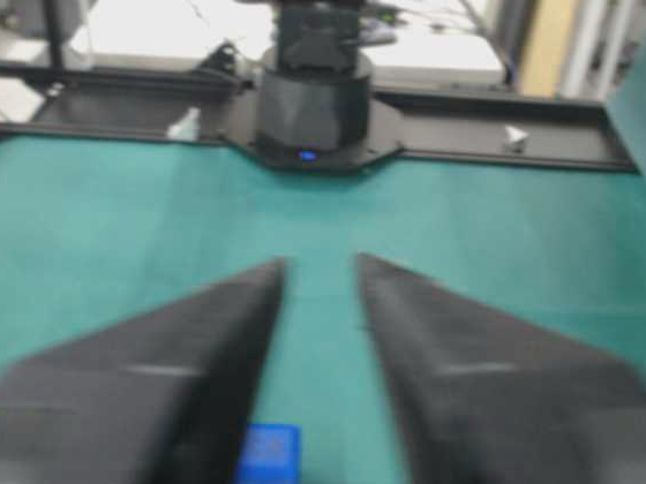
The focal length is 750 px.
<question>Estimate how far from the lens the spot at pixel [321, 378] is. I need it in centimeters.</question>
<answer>Approx. 52.8 centimeters</answer>
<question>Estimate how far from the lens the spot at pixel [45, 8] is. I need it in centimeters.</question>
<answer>Approx. 87.1 centimeters</answer>
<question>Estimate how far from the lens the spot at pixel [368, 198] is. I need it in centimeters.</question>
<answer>Approx. 72.3 centimeters</answer>
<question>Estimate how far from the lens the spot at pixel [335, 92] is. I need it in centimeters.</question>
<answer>Approx. 72.6 centimeters</answer>
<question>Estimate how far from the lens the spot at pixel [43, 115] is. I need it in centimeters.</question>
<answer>Approx. 79.2 centimeters</answer>
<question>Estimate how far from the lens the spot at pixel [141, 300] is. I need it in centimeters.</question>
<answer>Approx. 57.2 centimeters</answer>
